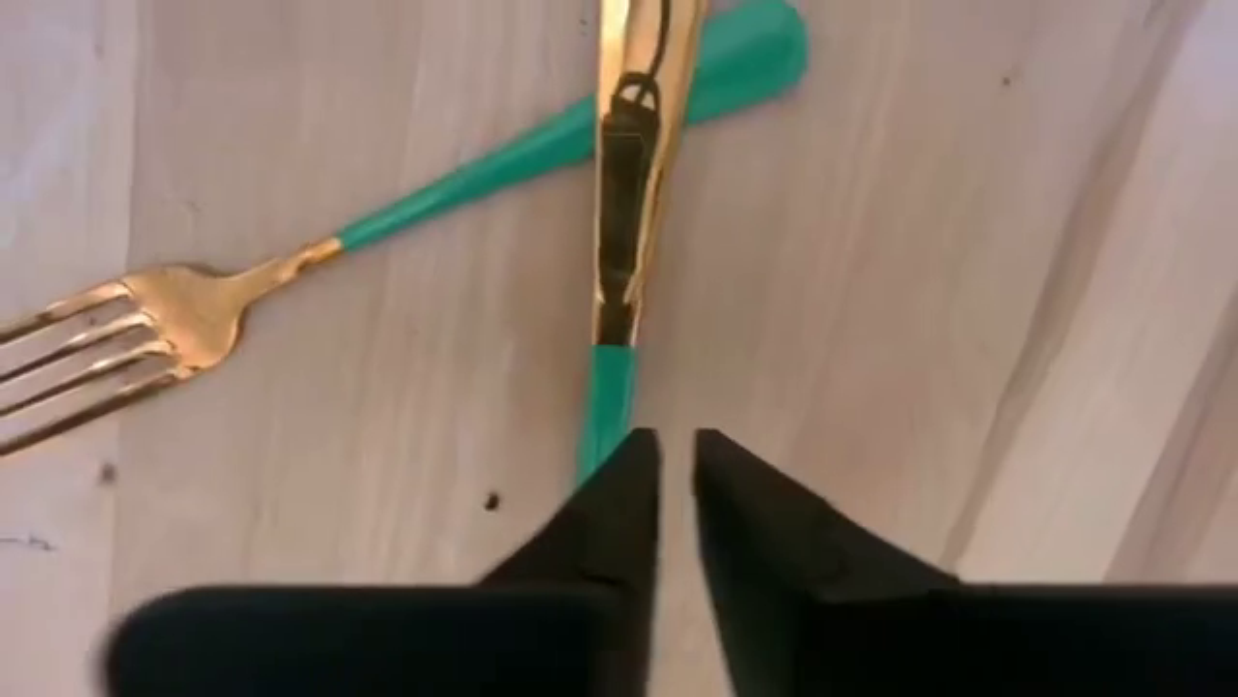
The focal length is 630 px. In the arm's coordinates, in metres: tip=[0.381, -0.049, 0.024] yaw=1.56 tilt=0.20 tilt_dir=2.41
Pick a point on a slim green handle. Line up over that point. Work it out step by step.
Slim green handle: pixel (755, 39)
Where the gripper would land: (655, 419)
Error right in the picture ≈ 0.017 m
Error up in the picture ≈ 0.075 m
Picture right, in the arm's axes = (cos(yaw), sin(yaw)) = (cos(1.56), sin(1.56)) = (0.011, 1.000)
Picture up, in the arm's axes = (-sin(yaw), cos(yaw)) = (-1.000, 0.011)
Move = error right * picture right + error up * picture up = 0.017 * (0.011, 1.000) + 0.075 * (-1.000, 0.011) = (-0.075, 0.018) m
Target = tip + move = (0.381, -0.049) + (-0.075, 0.018) = (0.306, -0.031) m
Length of the move = sqrt((-0.075)^2 + 0.018^2) = 0.077 m
Lined up to begin with (within 0.02 m)? 0.077 >= 0.02, so no
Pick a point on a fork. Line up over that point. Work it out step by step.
Fork: pixel (190, 301)
Where the gripper would land: (655, 419)
Error right in the picture ≈ -0.091 m
Error up in the picture ≈ 0.027 m
Picture right, in the arm's axes = (cos(yaw), sin(yaw)) = (cos(1.56), sin(1.56)) = (0.011, 1.000)
Picture up, in the arm's axes = (-sin(yaw), cos(yaw)) = (-1.000, 0.011)
Move = error right * picture right + error up * picture up = -0.091 * (0.011, 1.000) + 0.027 * (-1.000, 0.011) = (-0.028, -0.091) m
Target = tip + move = (0.381, -0.049) + (-0.028, -0.091) = (0.353, -0.140) m
Length of the move = sqrt((-0.028)^2 + (-0.091)^2) = 0.095 m
Lined up to begin with (within 0.02 m)? 0.095 >= 0.02, so no
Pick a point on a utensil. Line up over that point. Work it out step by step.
Utensil: pixel (650, 28)
Where the gripper would land: (655, 419)
Error right in the picture ≈ -0.003 m
Error up in the picture ≈ 0.076 m
Picture right, in the arm's axes = (cos(yaw), sin(yaw)) = (cos(1.56), sin(1.56)) = (0.011, 1.000)
Picture up, in the arm's axes = (-sin(yaw), cos(yaw)) = (-1.000, 0.011)
Move = error right * picture right + error up * picture up = -0.003 * (0.011, 1.000) + 0.076 * (-1.000, 0.011) = (-0.076, -0.002) m
Target = tip + move = (0.381, -0.049) + (-0.076, -0.002) = (0.305, -0.051) m
Length of the move = sqrt((-0.076)^2 + (-0.002)^2) = 0.076 m
Lined up to begin with (within 0.02 m)? 0.076 >= 0.02, so no
